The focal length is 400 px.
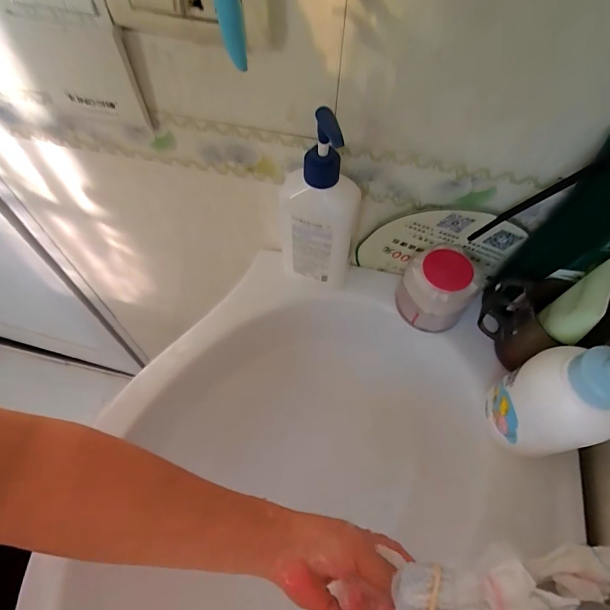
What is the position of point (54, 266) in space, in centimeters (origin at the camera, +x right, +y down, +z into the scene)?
(-41.7, -6.4, 65.7)

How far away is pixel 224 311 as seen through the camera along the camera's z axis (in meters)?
0.448

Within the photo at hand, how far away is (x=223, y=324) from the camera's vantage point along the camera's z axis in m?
0.444

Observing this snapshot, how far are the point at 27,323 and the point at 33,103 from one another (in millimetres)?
800

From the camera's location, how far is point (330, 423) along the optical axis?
0.489m

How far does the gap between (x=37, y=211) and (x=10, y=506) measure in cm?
42.6

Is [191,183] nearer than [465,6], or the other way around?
[465,6]

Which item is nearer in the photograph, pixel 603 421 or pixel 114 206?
pixel 603 421

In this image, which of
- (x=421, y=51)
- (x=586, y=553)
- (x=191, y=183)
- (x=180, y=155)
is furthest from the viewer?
(x=191, y=183)

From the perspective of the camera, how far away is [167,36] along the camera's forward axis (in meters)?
0.290

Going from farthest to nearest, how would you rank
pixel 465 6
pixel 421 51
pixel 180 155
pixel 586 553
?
1. pixel 180 155
2. pixel 586 553
3. pixel 421 51
4. pixel 465 6

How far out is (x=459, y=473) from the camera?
1.571 feet

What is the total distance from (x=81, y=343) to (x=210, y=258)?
672 mm

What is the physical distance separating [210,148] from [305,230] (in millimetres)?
117

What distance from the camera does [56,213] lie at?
527 mm

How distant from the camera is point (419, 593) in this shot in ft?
0.831

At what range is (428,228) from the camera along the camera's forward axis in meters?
0.395

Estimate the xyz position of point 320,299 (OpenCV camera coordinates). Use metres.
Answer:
(0.018, -0.007, 0.457)

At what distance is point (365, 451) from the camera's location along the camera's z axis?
1.624ft

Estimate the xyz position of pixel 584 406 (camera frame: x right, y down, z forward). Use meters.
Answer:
(0.197, 0.072, 0.279)

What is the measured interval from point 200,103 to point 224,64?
44 millimetres

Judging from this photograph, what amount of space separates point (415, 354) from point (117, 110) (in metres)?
0.393
